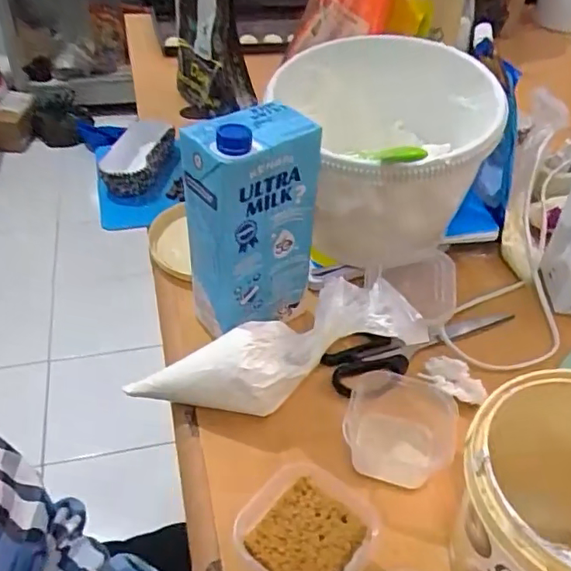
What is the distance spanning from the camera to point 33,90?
2.27 meters

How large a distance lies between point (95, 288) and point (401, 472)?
5.744 feet

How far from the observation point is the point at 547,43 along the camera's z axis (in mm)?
1210

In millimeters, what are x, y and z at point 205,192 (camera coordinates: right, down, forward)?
(-58, -69, 425)

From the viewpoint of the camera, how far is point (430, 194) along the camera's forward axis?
486mm

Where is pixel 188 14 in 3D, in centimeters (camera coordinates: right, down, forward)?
(-14.3, -40.2, 86.0)

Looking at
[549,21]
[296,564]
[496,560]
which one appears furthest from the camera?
[549,21]

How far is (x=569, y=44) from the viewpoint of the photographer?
4.001 ft

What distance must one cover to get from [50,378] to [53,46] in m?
1.43

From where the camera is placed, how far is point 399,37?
1.880 ft

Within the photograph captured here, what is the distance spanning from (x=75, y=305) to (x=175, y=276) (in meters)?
1.57

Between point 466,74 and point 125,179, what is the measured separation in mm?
390

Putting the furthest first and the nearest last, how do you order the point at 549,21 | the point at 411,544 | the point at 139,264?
the point at 139,264 > the point at 549,21 > the point at 411,544

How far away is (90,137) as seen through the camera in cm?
227.6

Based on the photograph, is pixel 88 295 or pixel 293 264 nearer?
pixel 293 264

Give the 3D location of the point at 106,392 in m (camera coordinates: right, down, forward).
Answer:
(-0.445, 0.265, 1.442)

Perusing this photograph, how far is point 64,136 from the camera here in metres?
2.28

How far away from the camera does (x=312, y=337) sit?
45.5 centimetres

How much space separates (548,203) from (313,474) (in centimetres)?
46.6

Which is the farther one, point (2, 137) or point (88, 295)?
point (2, 137)

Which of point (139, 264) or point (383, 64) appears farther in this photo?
point (139, 264)

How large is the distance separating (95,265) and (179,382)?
5.386 ft

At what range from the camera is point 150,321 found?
2.02 m
